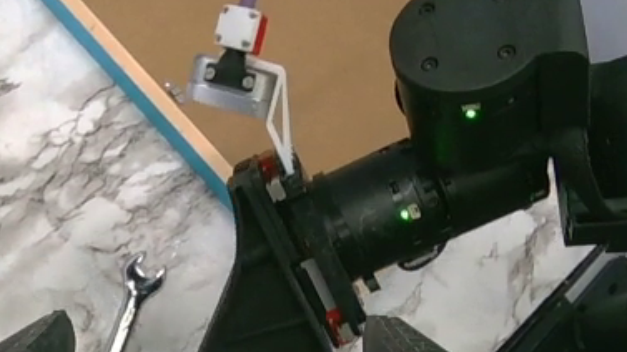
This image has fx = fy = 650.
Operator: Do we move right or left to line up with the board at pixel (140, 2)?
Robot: Left for the board at pixel (140, 2).
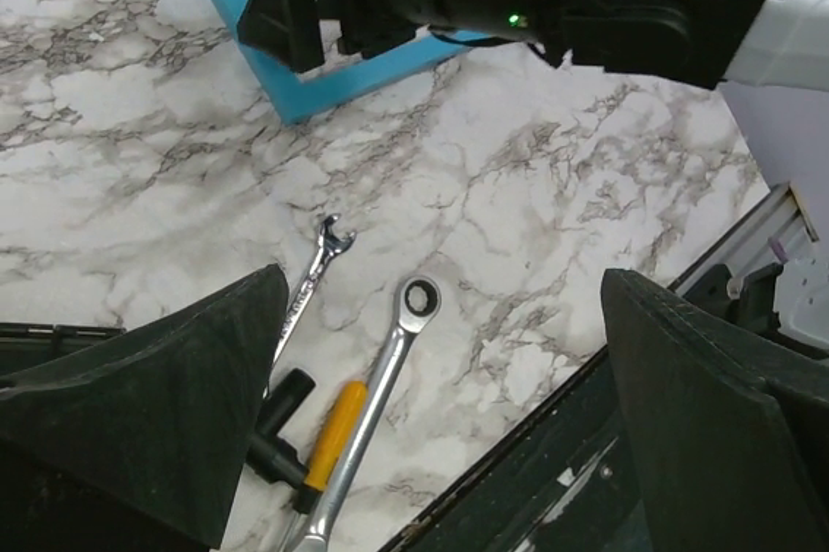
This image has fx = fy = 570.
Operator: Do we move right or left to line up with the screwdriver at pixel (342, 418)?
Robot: Left for the screwdriver at pixel (342, 418).
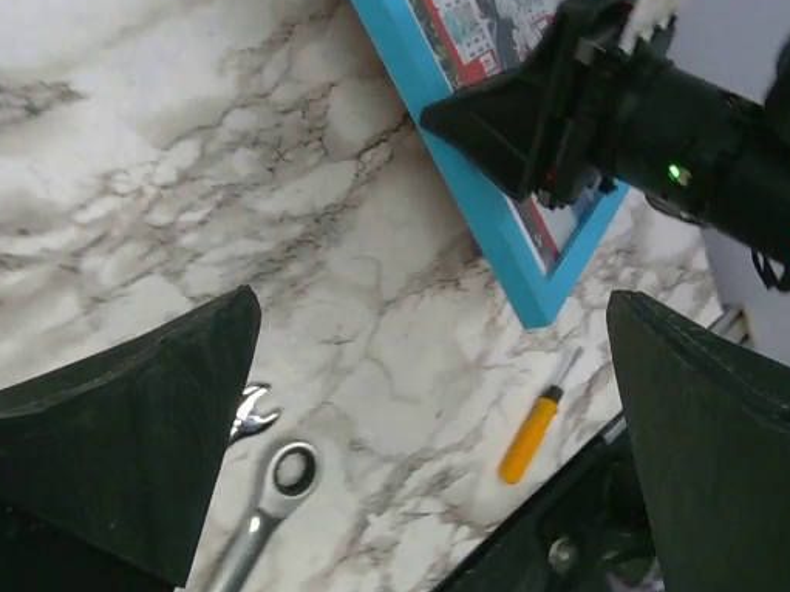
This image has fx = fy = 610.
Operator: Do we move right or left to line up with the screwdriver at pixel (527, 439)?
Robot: Right for the screwdriver at pixel (527, 439).
